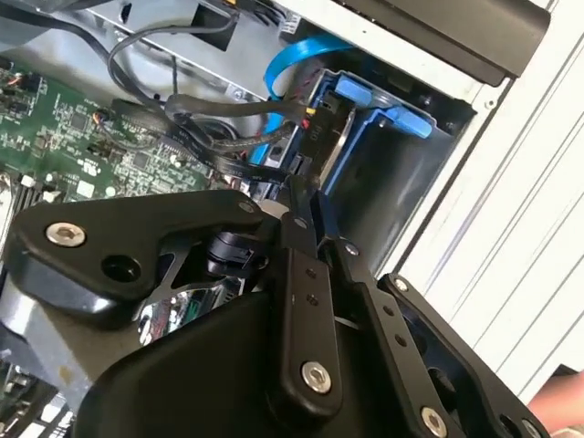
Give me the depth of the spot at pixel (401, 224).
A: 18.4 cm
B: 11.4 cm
A
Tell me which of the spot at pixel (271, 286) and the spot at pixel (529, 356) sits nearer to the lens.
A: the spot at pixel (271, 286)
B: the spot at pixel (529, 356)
A
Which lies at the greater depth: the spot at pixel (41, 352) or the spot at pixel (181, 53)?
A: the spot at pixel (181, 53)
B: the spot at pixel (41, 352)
A
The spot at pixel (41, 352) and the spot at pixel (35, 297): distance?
1.0 cm.
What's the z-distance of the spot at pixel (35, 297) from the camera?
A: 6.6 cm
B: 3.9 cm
A
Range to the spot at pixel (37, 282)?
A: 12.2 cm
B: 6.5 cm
B
